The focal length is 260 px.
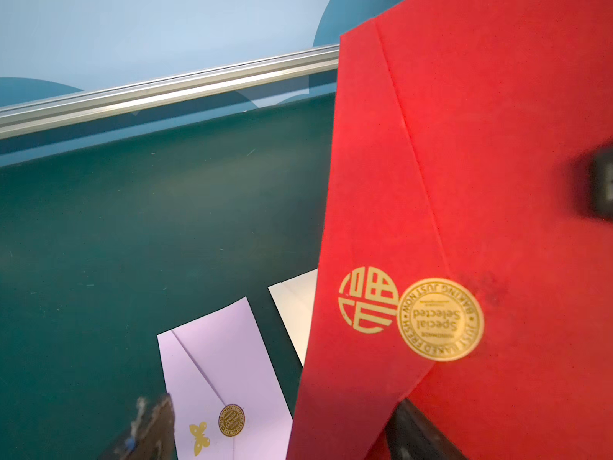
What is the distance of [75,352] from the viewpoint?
24.8 cm

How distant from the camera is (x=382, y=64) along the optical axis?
0.12 meters

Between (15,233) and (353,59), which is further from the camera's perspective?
(15,233)

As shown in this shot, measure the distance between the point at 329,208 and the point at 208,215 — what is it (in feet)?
0.96

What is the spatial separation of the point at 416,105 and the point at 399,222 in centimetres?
4.3

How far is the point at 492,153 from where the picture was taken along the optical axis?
0.304 ft

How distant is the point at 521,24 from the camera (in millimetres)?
94

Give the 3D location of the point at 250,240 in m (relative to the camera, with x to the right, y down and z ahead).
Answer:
(-0.079, 0.015, 0.349)

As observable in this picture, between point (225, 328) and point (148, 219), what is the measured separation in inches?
7.87

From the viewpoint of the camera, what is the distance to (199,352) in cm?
26.1

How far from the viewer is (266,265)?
1.076 feet

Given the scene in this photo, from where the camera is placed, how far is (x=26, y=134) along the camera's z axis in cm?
36.7

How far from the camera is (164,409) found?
7.6 cm

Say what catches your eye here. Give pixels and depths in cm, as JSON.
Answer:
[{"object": "round gold seal", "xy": [440, 319], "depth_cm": 8.5}, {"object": "lilac envelope", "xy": [219, 377], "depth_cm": 24.9}]

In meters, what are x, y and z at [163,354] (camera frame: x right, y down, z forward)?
(-0.155, 0.126, 0.256)

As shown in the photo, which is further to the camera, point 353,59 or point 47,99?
point 47,99

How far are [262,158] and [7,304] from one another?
0.39 meters

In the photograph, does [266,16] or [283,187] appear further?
[266,16]
